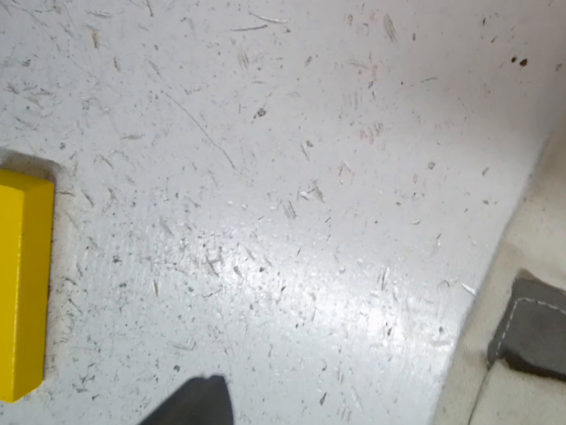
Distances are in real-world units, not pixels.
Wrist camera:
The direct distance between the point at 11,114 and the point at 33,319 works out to 8 centimetres.
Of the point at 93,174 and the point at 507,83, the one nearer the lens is the point at 507,83.
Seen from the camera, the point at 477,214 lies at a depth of 16 centimetres.
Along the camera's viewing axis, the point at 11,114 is 23 centimetres out.
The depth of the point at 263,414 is 22 centimetres.
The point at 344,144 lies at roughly 18 centimetres from the camera.
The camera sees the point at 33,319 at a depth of 24 centimetres.
